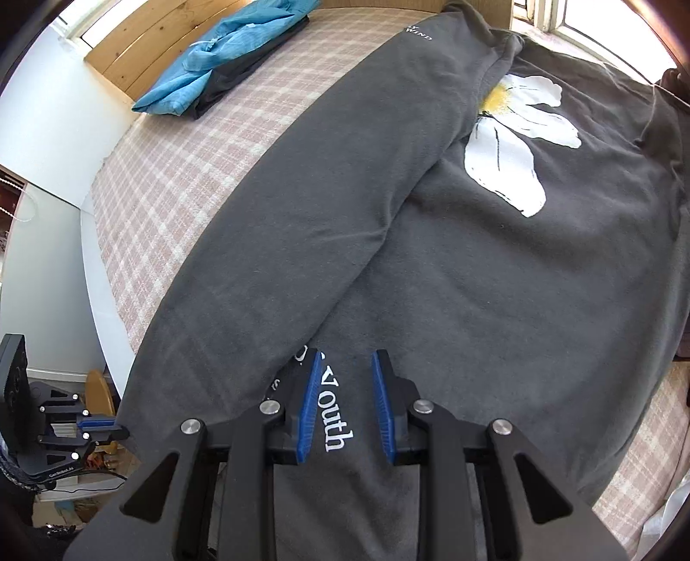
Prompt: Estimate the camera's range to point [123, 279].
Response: 22.8 centimetres.

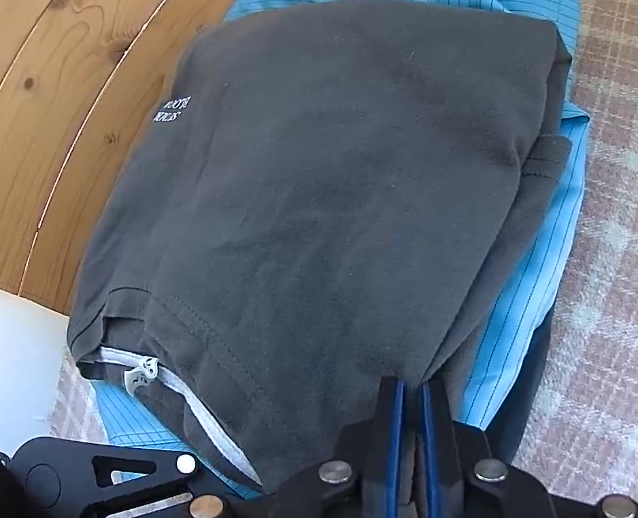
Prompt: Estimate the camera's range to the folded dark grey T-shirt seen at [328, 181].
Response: 15.3 centimetres.

